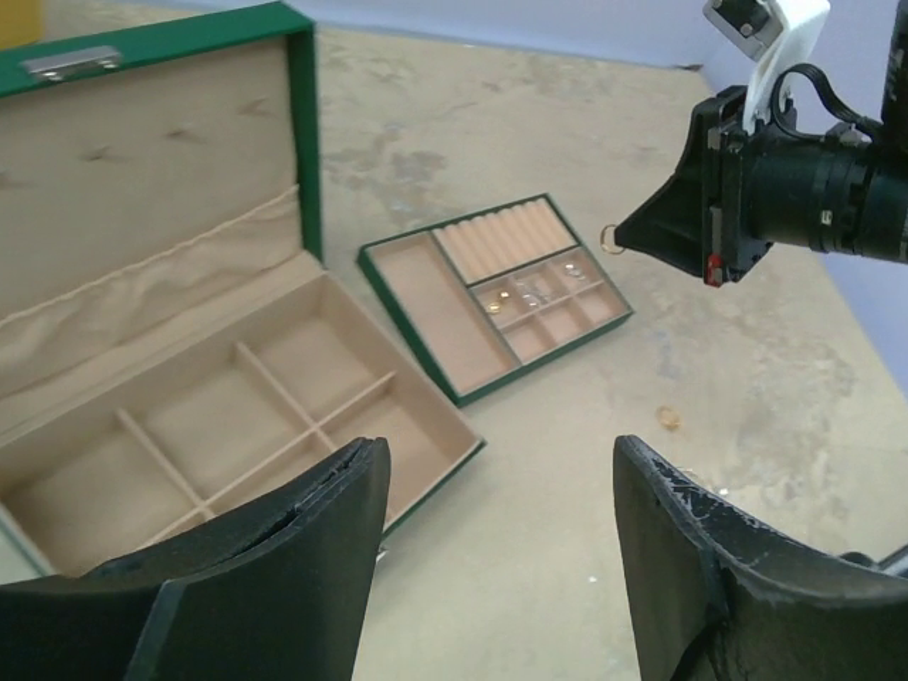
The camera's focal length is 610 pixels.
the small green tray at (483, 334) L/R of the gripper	left
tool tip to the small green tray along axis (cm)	28.1
